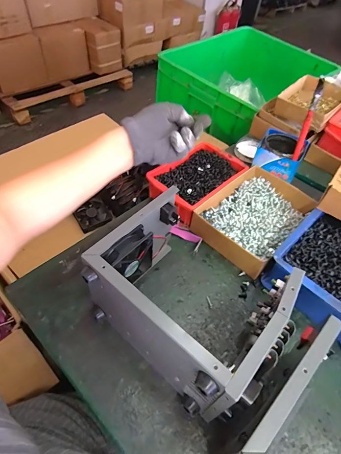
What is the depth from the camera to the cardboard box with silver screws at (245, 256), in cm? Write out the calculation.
Opposite edges: (279, 178), (218, 252)
Physical size parallel to the image plane ≈ 19.3 cm
Size in pixels = √((279 − 218)² + (252 − 178)²) = 96 px
Focal length ≈ 290 px
Distance from the camera = focal length × physical size / size in pixels = 290 × 19.3 / 96 = 58.3 cm
